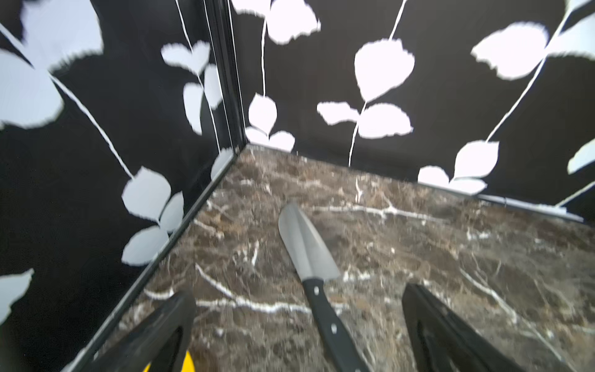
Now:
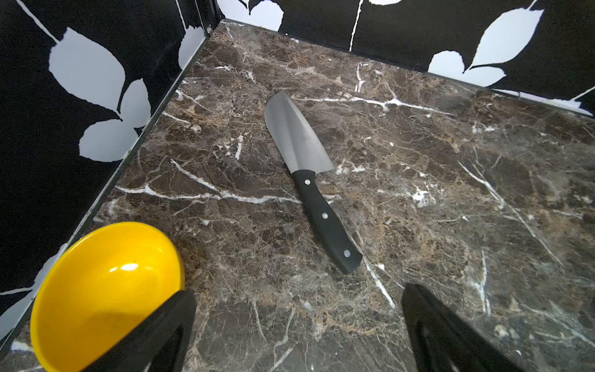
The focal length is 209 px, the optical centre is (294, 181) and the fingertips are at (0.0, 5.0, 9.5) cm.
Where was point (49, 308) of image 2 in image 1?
out of view
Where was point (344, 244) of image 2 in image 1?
[354, 362]
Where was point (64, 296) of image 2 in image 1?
out of view
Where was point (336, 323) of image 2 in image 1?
out of view
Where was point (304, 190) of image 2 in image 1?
[313, 299]
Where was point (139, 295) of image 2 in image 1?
out of view
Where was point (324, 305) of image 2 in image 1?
out of view
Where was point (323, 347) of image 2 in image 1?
out of view
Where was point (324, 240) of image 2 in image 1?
[334, 357]
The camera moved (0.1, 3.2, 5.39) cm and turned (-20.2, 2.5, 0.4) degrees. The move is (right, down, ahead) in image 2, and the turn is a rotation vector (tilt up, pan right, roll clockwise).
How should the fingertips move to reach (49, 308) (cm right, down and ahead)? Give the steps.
Same point in image 1: out of view, so can't triangulate
Depth by eye ≈ 17.3 cm
Right of the camera ≈ -20.4 cm
Down from the camera ≈ 9.9 cm
From the fingertips = (right, down, depth) − fingertips = (-20.4, 9.9, 17.3) − (0.0, 5.0, 9.5) = (-20.4, 4.9, 7.8) cm
Would the fingertips close on that exact spot? no
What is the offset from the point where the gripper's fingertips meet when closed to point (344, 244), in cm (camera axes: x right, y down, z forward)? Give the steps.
Same point in image 1: (354, 362)
Lens distortion: small, but non-square pixels can throw off triangulation
Depth by eye ≈ 24.0 cm
Right of the camera ≈ 5.8 cm
Down from the camera ≈ 6.8 cm
From the fingertips = (right, down, depth) − fingertips = (5.8, 6.8, 24.0) − (0.0, 5.0, 9.5) = (5.8, 1.8, 14.5) cm
Would the fingertips close on that exact spot? no
